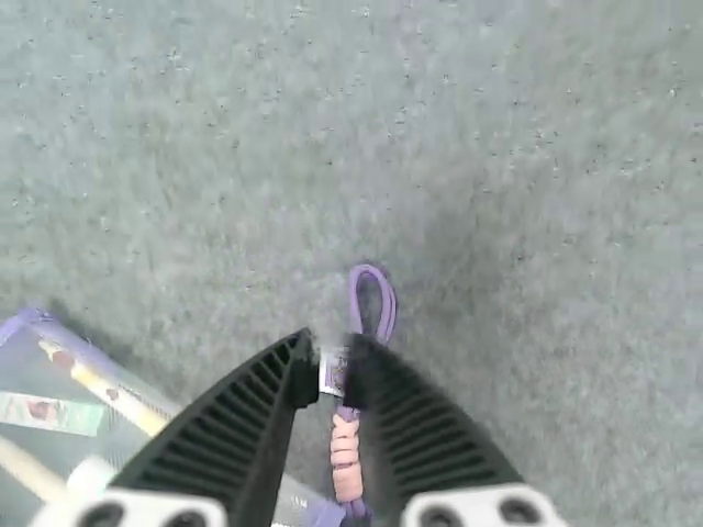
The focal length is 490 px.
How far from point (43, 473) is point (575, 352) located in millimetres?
308

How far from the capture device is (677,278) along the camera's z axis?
313 millimetres

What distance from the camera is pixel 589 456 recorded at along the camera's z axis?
0.905 ft

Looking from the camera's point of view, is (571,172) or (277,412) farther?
(571,172)

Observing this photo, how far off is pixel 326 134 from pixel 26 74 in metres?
0.233

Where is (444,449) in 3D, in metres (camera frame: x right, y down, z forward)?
(0.015, 0.034, 0.090)

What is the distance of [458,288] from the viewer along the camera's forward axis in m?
0.310

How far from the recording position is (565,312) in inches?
12.02

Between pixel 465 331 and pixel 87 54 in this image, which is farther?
pixel 87 54

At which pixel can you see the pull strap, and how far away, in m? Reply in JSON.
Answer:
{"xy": [371, 298], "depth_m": 0.308}

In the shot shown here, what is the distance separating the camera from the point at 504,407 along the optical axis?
0.285 meters

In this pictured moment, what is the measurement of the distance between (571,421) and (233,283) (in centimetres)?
21.6

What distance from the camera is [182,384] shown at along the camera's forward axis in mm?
289

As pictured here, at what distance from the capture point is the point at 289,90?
0.366m

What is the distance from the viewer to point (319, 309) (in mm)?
305

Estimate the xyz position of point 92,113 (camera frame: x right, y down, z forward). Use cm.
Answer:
(-19.4, -10.8, 35.8)

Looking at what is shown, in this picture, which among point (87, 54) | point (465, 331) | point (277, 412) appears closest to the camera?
point (277, 412)

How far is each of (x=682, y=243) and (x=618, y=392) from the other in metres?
0.111
